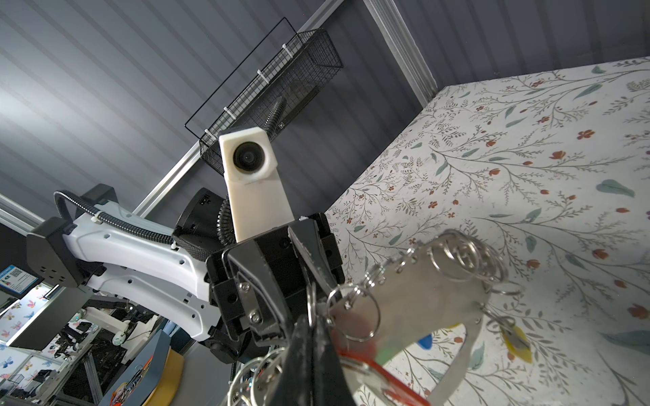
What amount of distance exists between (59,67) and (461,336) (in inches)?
35.27

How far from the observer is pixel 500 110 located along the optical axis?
460 mm

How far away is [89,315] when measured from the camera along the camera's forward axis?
1.017 m

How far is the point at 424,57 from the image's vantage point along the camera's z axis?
2.236 feet

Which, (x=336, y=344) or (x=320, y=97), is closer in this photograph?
(x=336, y=344)

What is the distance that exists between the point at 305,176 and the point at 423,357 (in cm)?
53.3

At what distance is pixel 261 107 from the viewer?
0.628 metres

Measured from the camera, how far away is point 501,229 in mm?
316

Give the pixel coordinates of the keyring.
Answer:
[433,299]

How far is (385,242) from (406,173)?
0.183m

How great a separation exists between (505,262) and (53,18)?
935mm

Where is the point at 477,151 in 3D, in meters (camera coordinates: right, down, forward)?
(0.314, -0.082, 0.435)

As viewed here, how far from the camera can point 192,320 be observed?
1.262ft

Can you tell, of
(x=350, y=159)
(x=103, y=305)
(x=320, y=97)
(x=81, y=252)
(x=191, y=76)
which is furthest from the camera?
(x=103, y=305)

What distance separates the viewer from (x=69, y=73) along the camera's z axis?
0.518m

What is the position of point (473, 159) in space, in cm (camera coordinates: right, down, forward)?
(30.4, -6.8, 43.0)

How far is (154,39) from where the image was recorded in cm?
54.1

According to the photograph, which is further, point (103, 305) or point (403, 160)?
point (103, 305)
